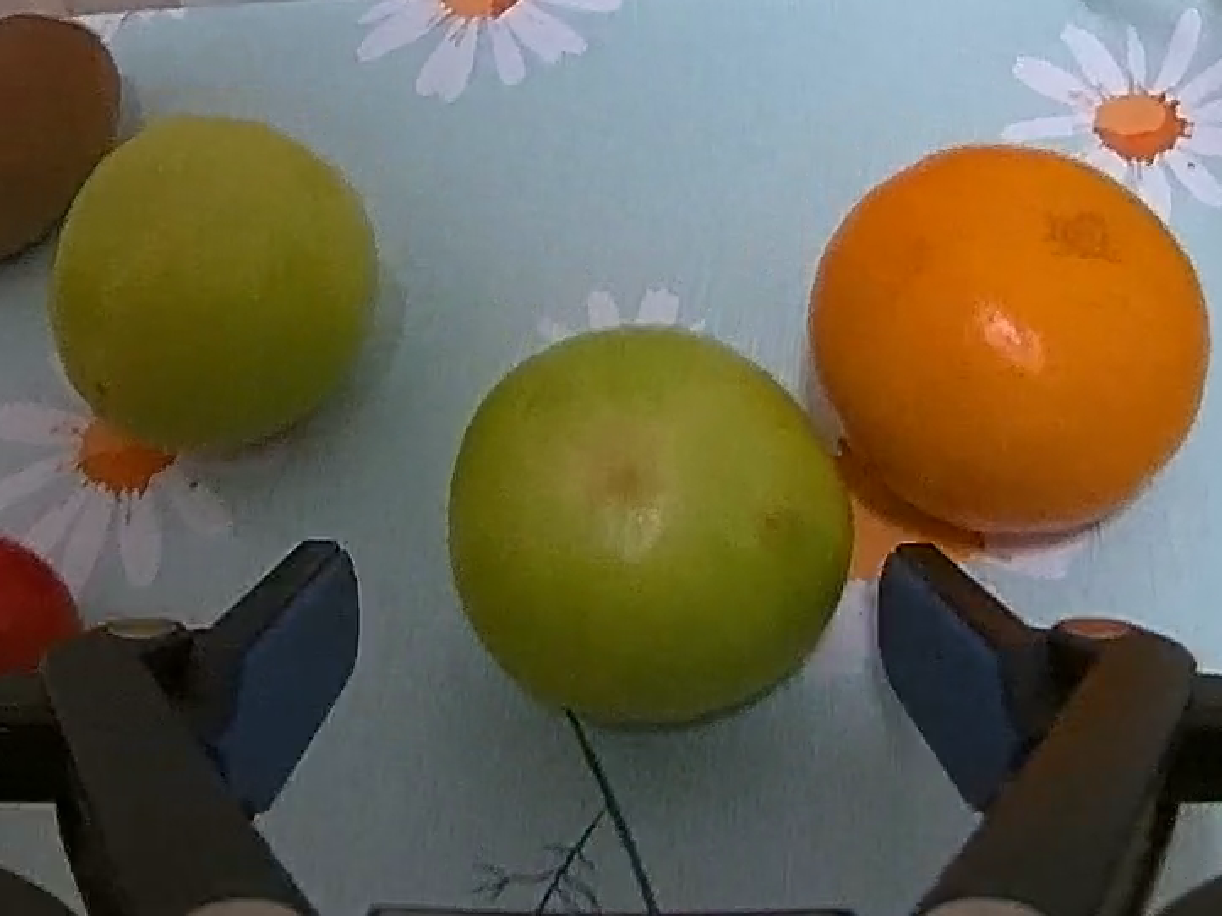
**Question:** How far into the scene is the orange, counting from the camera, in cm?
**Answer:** 16.1 cm.

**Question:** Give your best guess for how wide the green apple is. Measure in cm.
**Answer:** 5.0 cm.

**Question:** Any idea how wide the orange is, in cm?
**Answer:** 5.9 cm.

